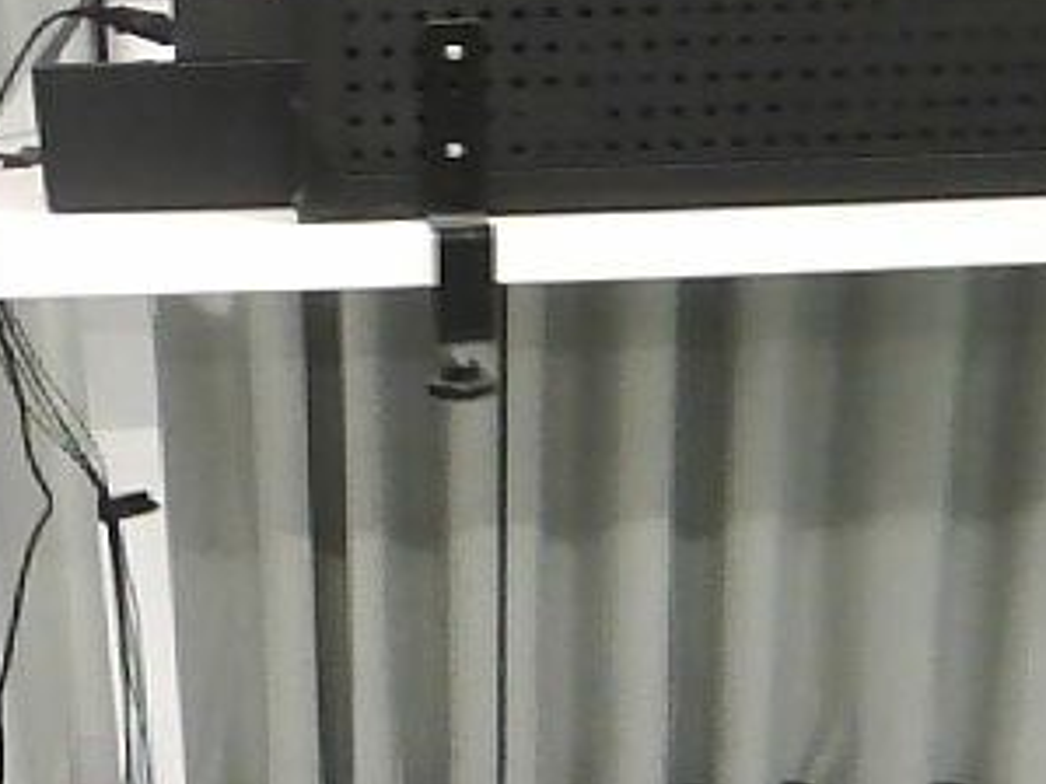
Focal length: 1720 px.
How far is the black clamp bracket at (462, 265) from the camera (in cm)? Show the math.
True size ≈ 18.0 cm
Endpoints: (451, 21), (469, 399)
Size in pixels = √((469 − 451)² + (399 − 21)²) = 378 px
Depth = focal length × true size / size in pixels = 1720 × 18.0 / 378 = 81.9 cm
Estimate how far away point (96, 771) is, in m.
1.818
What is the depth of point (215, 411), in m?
1.625
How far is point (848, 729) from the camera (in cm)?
182.7
